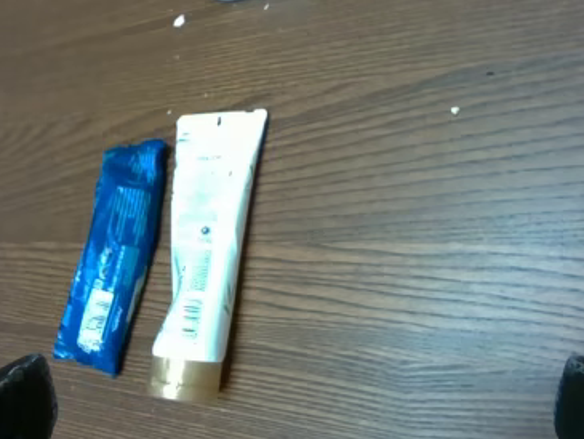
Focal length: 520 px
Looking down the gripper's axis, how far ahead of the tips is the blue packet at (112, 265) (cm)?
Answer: Approximately 26.1 centimetres.
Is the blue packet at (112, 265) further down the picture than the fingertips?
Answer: No.
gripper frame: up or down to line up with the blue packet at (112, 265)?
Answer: Move down.
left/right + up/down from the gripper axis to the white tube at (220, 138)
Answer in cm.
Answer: It's 6.6 centimetres to the left and 5.8 centimetres down in the gripper's frame.
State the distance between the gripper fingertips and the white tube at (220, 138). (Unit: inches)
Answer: I'd put it at 12.7 inches.
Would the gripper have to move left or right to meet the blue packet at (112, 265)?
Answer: The blue packet at (112, 265)? left.
